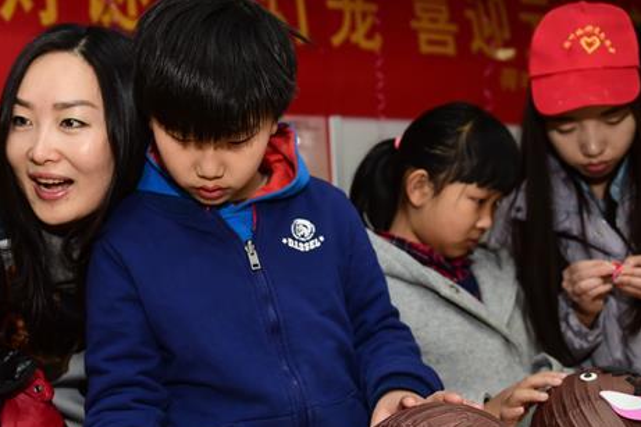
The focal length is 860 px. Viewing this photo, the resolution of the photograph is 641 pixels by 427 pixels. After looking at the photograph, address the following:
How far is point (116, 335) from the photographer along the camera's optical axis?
1.39m

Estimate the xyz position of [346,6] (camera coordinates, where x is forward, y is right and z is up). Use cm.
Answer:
(446, 13, 105)

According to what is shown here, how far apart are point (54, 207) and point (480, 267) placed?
1196mm

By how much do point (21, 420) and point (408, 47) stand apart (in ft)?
11.7

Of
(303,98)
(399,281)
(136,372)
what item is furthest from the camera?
(303,98)

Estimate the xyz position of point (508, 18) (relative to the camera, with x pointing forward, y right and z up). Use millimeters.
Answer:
(4927, 1016, 1067)

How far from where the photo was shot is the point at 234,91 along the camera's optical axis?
131cm

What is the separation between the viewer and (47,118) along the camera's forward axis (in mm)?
1473

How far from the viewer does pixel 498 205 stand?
239cm

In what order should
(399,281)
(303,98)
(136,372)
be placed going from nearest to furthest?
1. (136,372)
2. (399,281)
3. (303,98)

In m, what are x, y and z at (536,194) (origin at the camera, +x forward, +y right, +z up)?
(2.29, 0.54, 0.05)

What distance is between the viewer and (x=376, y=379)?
57.3 inches

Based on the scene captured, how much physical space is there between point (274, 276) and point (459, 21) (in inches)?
142

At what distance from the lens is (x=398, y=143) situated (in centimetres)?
236

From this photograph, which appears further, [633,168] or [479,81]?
[479,81]

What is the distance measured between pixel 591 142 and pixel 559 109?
0.39 feet

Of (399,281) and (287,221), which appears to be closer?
(287,221)

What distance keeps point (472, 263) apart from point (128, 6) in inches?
89.6

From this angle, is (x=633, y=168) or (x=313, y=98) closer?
(x=633, y=168)

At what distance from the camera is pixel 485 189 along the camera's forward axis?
7.05 feet

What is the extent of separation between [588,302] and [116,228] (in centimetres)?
116

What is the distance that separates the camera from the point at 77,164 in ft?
4.80

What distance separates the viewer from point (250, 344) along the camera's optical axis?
1.40 meters
